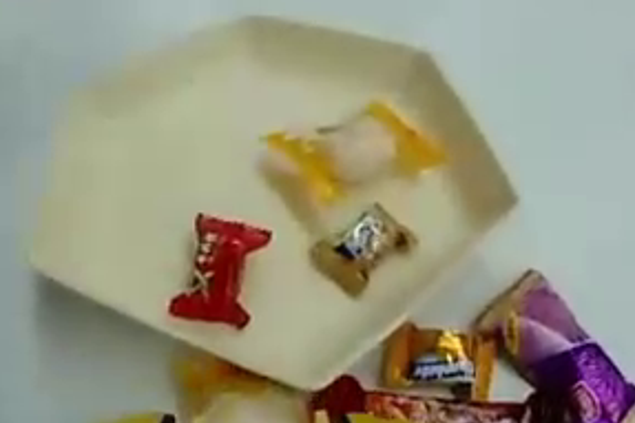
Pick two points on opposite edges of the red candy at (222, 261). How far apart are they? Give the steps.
True span ~ 4.1 cm
Edges: (206, 322), (234, 219)
Apparent span = sqrt((234 - 206)**2 + (322 - 219)**2) = 107 px
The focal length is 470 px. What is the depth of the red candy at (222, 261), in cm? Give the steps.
Distance from the camera = focal length * true span / apparent span = 470 * 4.1 / 107 = 18.0 cm
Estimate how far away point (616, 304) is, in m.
0.170
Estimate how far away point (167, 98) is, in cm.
25.7
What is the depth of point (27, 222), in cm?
22.0
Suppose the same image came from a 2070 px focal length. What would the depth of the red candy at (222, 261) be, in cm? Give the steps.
Distance from the camera = focal length * true span / apparent span = 2070 * 4.1 / 107 = 79.3 cm
